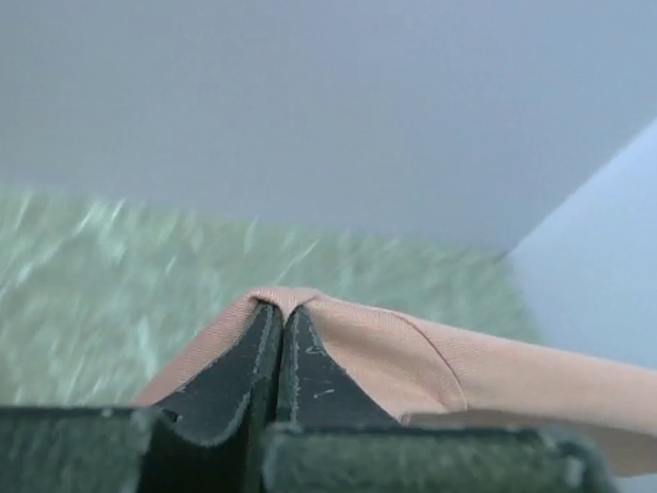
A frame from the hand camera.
Prompt: Depth of the point at (186,339) from the viewer?
Response: about 24.1 inches

Prompt: For this image, determine the depth of the point at (541,86).
Response: about 28.2 inches

Prompt: Depth to the point at (292,84), please.
Response: about 24.2 inches

